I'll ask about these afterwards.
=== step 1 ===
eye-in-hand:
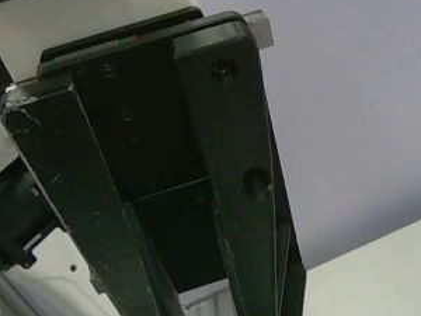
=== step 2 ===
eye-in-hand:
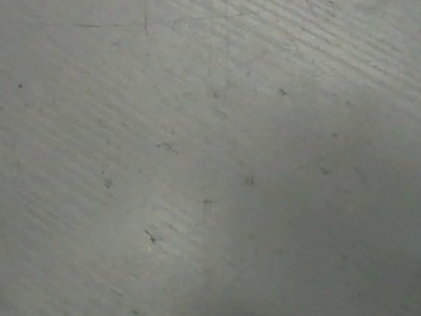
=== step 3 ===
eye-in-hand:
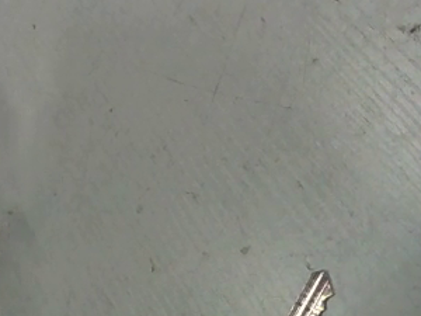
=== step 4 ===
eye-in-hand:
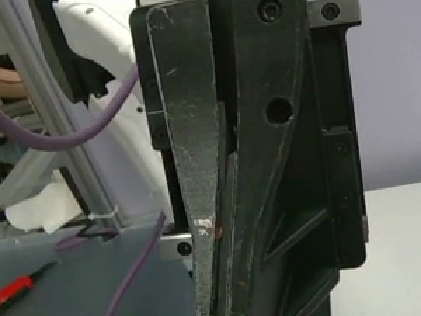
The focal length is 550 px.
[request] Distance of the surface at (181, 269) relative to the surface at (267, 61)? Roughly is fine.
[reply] Looks like 60 cm.
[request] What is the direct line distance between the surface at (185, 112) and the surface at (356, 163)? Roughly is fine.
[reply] Around 6 cm, point to point.
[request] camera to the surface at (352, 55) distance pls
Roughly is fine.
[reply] Somewhere near 70 cm.
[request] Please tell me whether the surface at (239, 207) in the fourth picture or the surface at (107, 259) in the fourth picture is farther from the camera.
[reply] Probably the surface at (107, 259) in the fourth picture.
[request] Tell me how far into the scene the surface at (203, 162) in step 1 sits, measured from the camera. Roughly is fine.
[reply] About 15 cm.
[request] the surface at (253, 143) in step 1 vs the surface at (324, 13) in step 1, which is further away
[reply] The surface at (324, 13) in step 1 is deeper.
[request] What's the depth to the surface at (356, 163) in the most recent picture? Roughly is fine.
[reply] Depth: 18 cm.
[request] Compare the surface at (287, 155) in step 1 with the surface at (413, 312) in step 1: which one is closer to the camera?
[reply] The surface at (413, 312) in step 1 is closer to the camera.
